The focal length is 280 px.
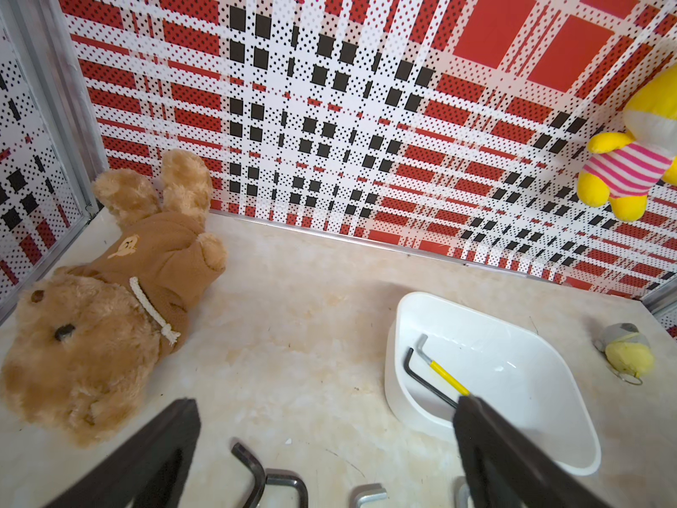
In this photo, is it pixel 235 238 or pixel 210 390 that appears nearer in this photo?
pixel 210 390

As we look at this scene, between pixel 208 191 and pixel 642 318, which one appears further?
pixel 642 318

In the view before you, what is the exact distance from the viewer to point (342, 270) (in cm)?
49.9

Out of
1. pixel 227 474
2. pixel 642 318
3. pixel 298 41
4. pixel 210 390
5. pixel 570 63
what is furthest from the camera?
pixel 642 318

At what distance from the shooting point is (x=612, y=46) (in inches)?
15.03

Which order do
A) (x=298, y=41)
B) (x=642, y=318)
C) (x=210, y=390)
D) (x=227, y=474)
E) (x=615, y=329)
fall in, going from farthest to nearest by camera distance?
(x=642, y=318)
(x=615, y=329)
(x=298, y=41)
(x=210, y=390)
(x=227, y=474)

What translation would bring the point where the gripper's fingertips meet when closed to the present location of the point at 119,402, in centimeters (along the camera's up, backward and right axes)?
(-6.7, -13.4, -17.9)

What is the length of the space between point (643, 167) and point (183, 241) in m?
0.592

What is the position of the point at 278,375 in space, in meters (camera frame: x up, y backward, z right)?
(-0.139, -0.348, -0.075)

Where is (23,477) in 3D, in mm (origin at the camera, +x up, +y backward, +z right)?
(-178, -229, -268)

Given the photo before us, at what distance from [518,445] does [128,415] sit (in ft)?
0.945

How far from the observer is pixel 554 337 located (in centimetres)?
54.8

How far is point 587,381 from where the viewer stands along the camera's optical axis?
497 millimetres

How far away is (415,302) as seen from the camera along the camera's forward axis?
427 millimetres

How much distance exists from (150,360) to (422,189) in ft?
1.580

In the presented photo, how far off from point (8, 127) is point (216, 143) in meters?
0.240

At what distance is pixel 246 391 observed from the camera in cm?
32.5

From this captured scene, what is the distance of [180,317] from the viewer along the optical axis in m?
0.295

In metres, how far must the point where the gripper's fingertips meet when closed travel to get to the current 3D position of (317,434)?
0.264

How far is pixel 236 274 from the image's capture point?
42.7 centimetres

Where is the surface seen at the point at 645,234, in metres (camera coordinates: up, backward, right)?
(0.038, -0.621, 0.634)

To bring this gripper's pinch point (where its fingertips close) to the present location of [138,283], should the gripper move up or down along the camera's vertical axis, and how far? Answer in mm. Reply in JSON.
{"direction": "up", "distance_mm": 22}

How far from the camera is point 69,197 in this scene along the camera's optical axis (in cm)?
43.0

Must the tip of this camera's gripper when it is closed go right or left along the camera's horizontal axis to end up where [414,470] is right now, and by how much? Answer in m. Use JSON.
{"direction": "right", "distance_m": 0.088}

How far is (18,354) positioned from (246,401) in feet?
0.656

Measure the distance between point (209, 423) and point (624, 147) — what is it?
611 mm

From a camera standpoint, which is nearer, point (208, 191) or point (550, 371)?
point (208, 191)
